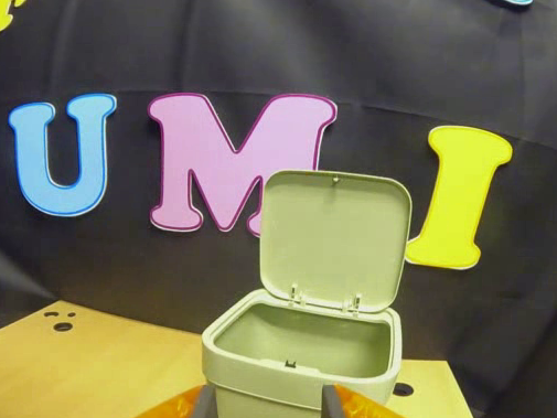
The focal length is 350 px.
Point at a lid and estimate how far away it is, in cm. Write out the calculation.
Location: (336, 214)
Endpoints: (262, 231), (405, 247)
Span in the image = sqrt((405 - 262)^2 + (247 - 231)^2) = 144 px
Actual span: about 19.2 cm
Distance from the camera = focal length * actual span / span in the image = 350 * 19.2 / 144 = 46.7 cm
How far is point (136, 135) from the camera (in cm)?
64.5
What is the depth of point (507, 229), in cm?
58.3
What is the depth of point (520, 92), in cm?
48.4
